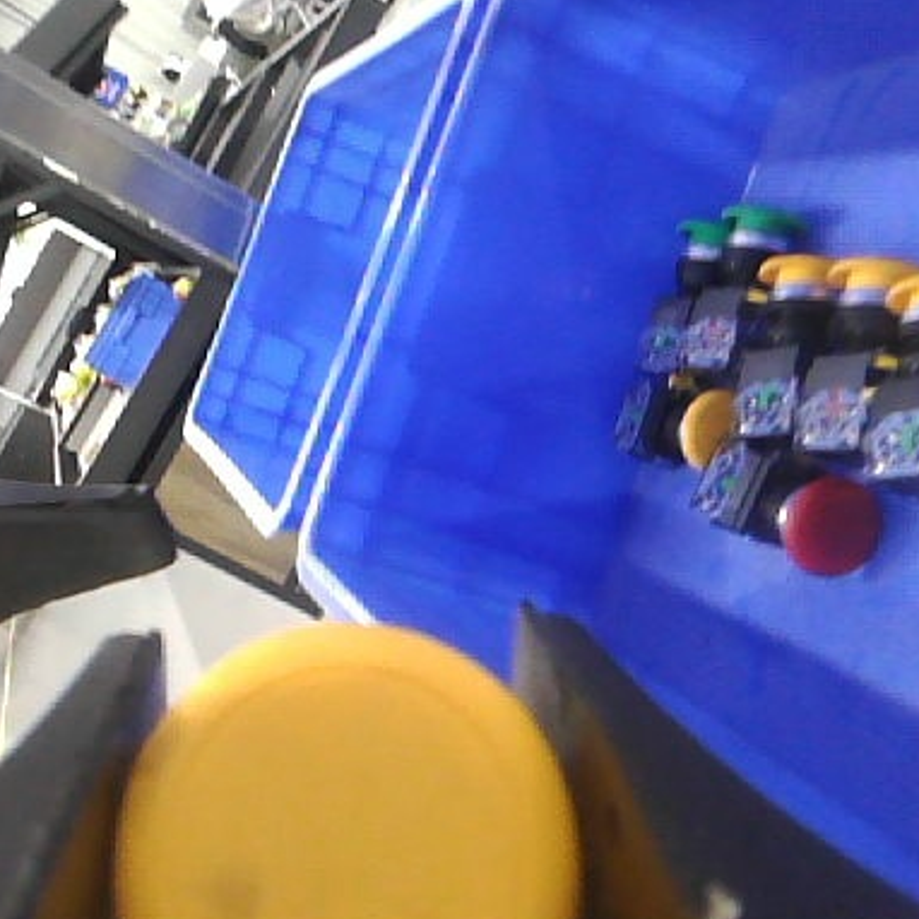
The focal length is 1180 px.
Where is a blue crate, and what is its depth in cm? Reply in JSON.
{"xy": [369, 128], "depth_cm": 101.1}
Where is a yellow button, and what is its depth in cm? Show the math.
Pixel: (350, 823)
Opposite edges: (123, 809), (571, 809)
Apparent size = 571 - 123 = 448 px
Actual size: about 3.5 cm
Depth = focal length * actual size / apparent size = 1180 * 3.5 / 448 = 9.2 cm
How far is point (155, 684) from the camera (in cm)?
10.3
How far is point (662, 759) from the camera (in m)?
0.09
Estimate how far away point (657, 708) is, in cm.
9.4
